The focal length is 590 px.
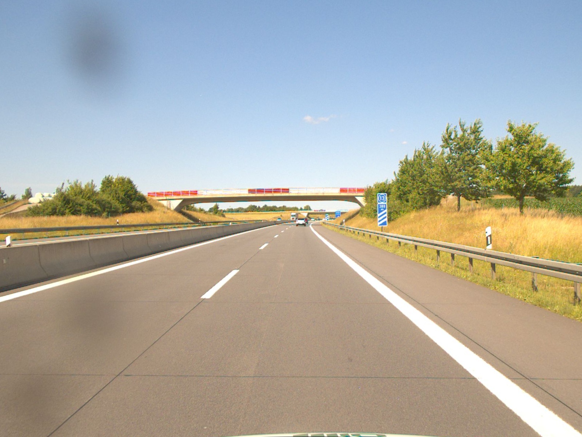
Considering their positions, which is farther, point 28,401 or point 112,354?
point 112,354

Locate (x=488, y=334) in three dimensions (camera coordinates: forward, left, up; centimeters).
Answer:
(784, -266, -148)

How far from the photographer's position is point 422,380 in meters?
5.58

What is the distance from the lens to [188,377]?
5.69 m

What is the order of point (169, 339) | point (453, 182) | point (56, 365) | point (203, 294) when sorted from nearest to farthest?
point (56, 365), point (169, 339), point (203, 294), point (453, 182)

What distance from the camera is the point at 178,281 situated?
13.9m

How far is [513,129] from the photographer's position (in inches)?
1385

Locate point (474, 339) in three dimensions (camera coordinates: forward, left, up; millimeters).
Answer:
(7053, -2218, -1401)

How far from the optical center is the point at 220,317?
9.02m

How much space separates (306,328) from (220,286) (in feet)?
17.9

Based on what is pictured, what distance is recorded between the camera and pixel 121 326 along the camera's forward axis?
8.23 m

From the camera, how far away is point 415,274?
16.2m

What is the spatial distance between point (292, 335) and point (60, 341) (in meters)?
2.88

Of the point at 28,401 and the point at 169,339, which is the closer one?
the point at 28,401

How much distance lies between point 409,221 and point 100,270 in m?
39.2

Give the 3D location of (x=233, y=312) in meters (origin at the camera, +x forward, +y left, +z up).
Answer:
(9.56, 0.92, -1.45)

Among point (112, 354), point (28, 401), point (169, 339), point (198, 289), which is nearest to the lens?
point (28, 401)

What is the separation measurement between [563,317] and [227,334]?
535 cm

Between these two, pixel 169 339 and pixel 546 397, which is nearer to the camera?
pixel 546 397

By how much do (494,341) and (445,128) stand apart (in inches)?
1717

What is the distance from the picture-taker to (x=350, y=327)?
26.8 feet

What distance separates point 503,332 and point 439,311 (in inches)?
71.0

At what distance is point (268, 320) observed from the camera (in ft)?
28.5
